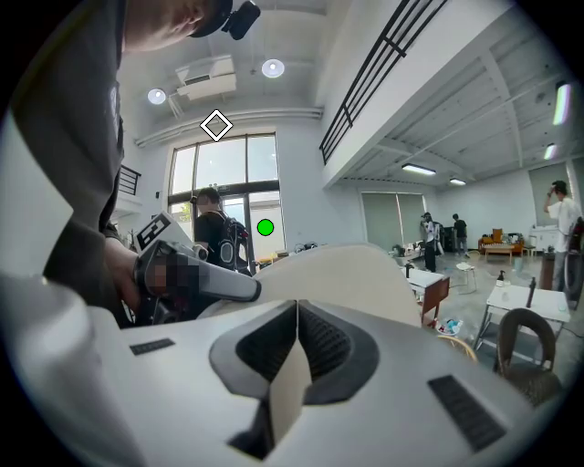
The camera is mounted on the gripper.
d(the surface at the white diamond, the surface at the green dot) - 3.60 m
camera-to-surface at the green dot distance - 3.69 m
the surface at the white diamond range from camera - 3.31 m
